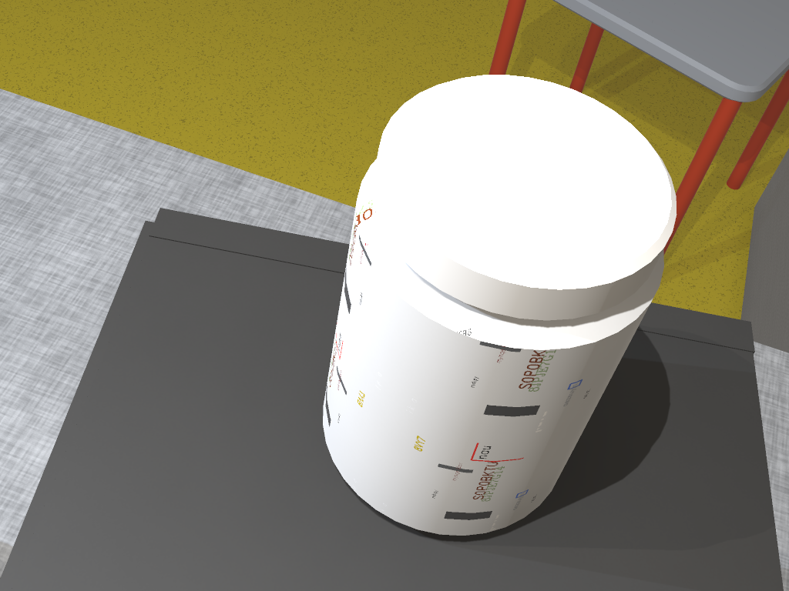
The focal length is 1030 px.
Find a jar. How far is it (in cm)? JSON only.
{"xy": [489, 297], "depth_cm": 23.0}
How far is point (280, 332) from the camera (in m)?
0.355
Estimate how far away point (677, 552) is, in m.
0.322
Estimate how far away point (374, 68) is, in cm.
210.8
